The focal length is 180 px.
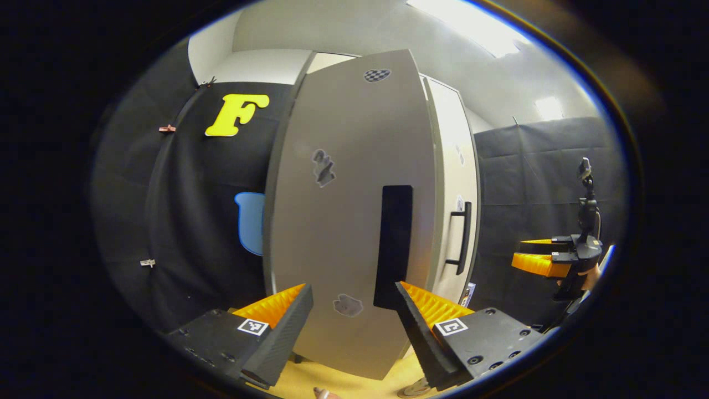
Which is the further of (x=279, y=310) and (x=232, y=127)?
(x=232, y=127)

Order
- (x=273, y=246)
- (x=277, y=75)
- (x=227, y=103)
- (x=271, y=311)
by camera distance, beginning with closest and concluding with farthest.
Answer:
(x=271, y=311)
(x=273, y=246)
(x=227, y=103)
(x=277, y=75)

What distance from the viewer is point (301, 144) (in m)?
0.294

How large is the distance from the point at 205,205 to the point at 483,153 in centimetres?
180.7

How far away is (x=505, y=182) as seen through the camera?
88.8cm

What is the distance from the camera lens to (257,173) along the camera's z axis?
725mm

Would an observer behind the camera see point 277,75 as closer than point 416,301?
No

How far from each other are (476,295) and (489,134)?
4.528 feet

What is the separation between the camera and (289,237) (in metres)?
0.282

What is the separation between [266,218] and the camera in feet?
1.029

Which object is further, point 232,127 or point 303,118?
point 232,127

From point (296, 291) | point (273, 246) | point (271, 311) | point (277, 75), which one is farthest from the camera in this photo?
point (277, 75)

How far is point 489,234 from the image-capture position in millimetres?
969

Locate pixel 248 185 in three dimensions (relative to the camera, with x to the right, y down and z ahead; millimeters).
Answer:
(-478, -82, 708)

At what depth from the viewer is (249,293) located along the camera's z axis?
672 mm

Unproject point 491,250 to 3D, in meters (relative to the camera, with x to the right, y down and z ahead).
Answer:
(0.965, 0.391, 0.926)

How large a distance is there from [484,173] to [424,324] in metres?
1.406

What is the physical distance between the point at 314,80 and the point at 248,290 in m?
1.003

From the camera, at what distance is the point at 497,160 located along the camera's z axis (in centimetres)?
94.6

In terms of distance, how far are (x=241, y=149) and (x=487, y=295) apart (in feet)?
5.956

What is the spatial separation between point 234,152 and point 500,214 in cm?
163.6

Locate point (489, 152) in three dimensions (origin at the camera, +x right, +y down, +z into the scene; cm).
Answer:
(102.8, -42.2, 100.5)

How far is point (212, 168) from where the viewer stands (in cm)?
62.4
